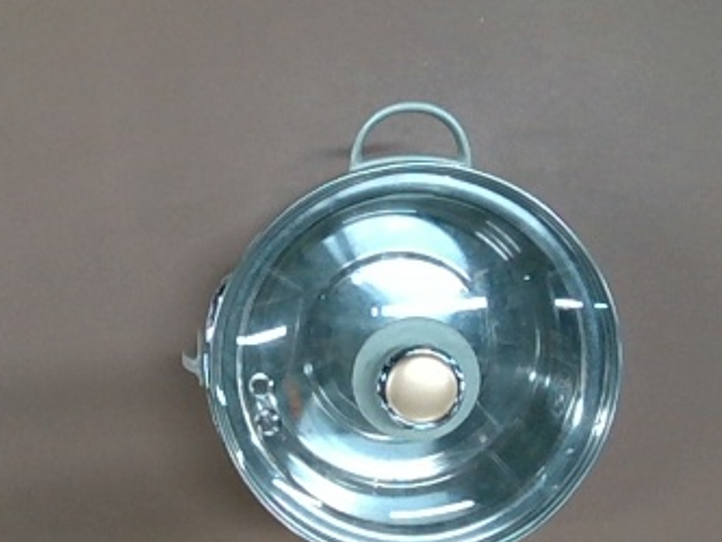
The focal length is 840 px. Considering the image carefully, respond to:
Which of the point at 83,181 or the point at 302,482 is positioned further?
the point at 83,181

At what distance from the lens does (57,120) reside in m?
0.609

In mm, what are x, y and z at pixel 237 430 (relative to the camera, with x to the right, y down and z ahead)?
(-79, 102, 525)

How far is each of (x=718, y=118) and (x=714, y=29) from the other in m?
0.062

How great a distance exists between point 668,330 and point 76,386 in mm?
444

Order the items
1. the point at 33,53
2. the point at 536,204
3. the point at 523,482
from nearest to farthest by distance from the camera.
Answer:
the point at 536,204
the point at 523,482
the point at 33,53

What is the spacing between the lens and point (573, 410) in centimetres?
53.1

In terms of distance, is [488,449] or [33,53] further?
[33,53]

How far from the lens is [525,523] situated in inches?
20.27

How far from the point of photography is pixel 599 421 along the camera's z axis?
0.517 meters

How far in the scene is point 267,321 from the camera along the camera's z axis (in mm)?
560

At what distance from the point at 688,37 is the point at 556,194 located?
14.1cm

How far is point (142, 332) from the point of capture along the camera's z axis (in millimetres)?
619

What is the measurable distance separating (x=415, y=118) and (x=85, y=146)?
241 millimetres

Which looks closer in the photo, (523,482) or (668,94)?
(523,482)

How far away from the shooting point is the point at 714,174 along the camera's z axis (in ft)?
2.068

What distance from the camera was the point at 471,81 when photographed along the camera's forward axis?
0.621 m

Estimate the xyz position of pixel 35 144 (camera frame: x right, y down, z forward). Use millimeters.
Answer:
(-240, -93, 609)

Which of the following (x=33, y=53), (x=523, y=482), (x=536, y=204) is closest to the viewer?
(x=536, y=204)

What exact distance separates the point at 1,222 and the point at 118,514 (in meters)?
0.240

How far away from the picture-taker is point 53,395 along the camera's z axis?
0.618 m

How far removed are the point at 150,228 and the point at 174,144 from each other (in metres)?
0.064

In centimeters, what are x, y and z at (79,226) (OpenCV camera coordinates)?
(-21.0, -3.3, 61.4)
